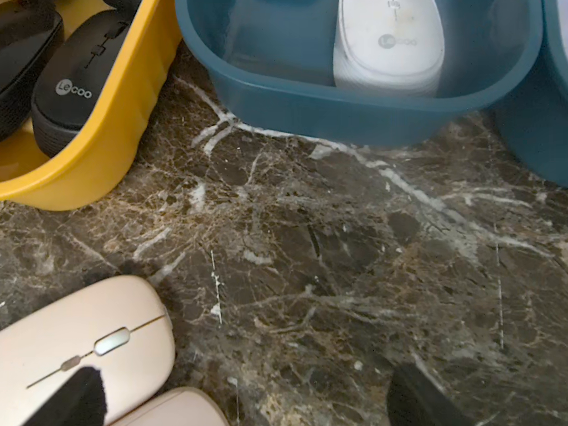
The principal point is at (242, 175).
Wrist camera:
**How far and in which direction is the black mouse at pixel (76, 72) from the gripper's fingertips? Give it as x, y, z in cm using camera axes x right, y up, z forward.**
(-9.2, 10.1, 10.6)

